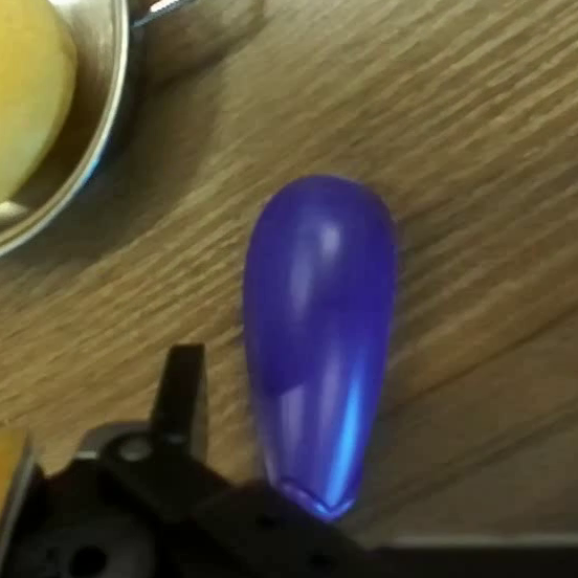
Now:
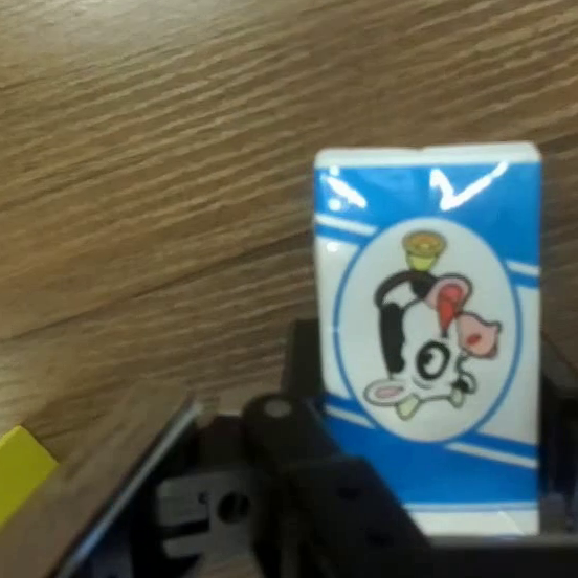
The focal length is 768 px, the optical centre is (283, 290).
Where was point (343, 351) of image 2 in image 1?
out of view
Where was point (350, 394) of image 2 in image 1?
out of view
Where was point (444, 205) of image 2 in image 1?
out of view
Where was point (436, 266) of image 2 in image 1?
out of view
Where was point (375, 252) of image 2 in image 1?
out of view
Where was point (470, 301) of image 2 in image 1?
out of view
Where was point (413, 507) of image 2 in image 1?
on the gripper
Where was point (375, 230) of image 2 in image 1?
out of view
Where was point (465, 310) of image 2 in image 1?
out of view
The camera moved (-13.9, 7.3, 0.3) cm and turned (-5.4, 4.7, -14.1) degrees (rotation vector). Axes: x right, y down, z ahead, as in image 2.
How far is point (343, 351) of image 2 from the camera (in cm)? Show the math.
In image 1: out of view, so can't triangulate
Depth: about 14.1 cm
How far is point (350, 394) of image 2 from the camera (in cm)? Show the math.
In image 1: out of view, so can't triangulate
Depth: about 14.2 cm
